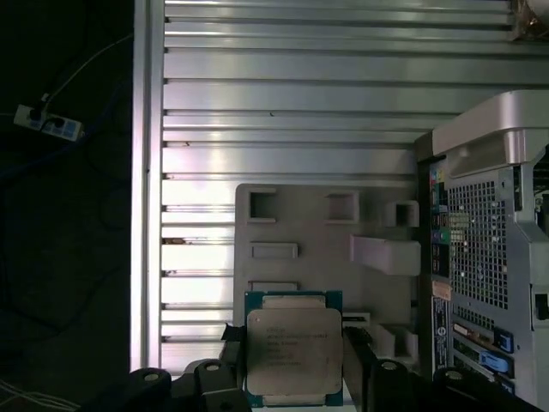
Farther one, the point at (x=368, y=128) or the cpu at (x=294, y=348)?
the point at (x=368, y=128)
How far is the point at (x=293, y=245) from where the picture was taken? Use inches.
about 15.7 inches
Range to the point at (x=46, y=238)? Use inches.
about 46.7 inches
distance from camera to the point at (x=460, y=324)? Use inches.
about 13.8 inches
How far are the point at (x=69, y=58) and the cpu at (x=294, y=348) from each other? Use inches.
about 57.0 inches
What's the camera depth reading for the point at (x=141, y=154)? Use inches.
about 16.3 inches
